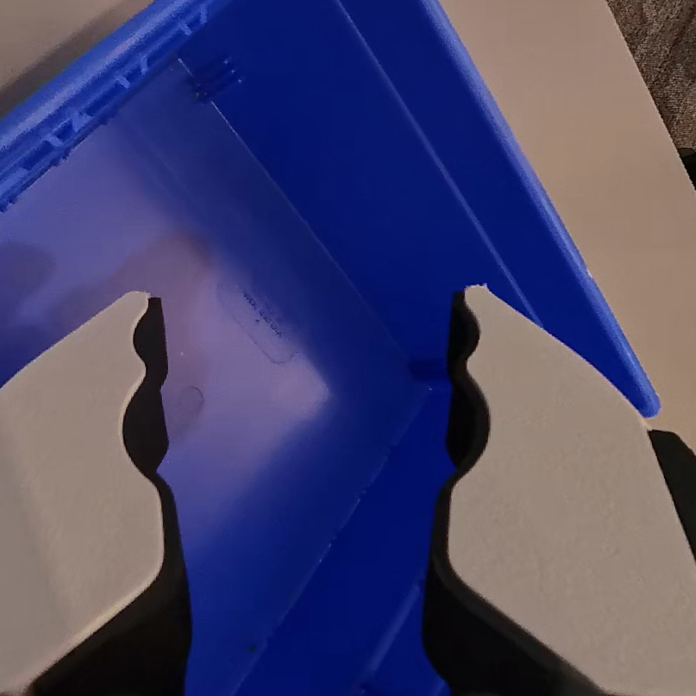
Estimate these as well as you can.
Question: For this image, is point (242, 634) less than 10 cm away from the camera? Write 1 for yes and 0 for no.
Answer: 0

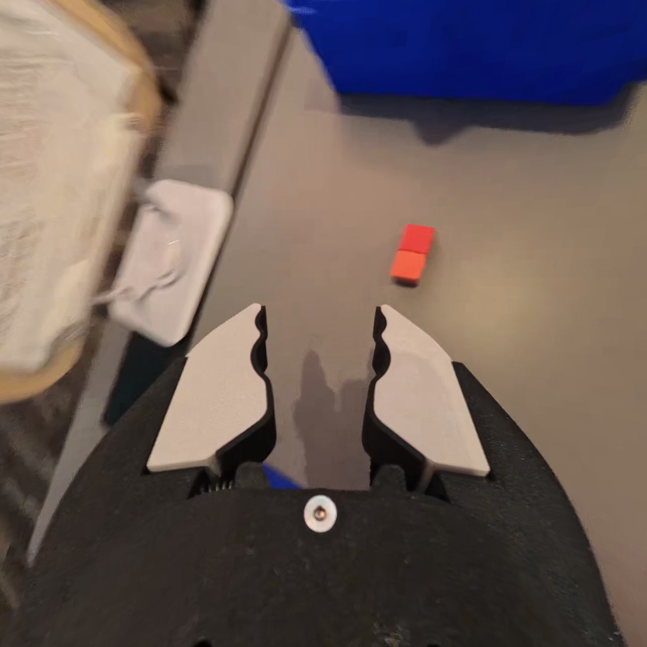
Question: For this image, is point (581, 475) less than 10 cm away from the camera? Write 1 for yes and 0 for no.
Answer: 0

